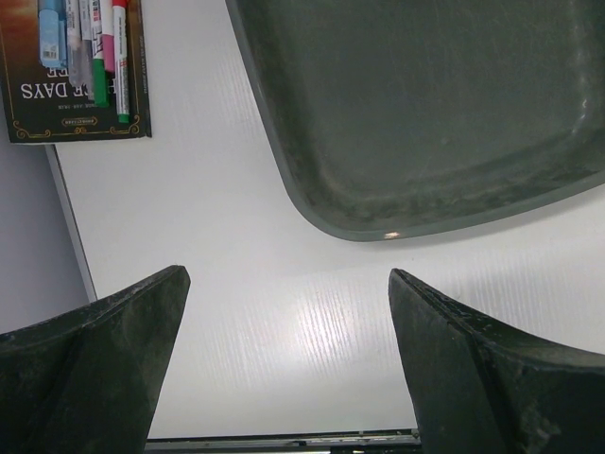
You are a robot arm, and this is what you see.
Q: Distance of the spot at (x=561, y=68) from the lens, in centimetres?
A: 27.9 centimetres.
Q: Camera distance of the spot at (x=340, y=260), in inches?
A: 13.5 inches.
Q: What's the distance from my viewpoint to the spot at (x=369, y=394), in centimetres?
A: 35.9 centimetres.
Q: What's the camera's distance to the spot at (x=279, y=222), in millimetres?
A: 349 millimetres.
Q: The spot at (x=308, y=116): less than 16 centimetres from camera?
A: No.
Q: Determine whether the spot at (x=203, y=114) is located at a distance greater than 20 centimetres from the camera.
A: Yes.
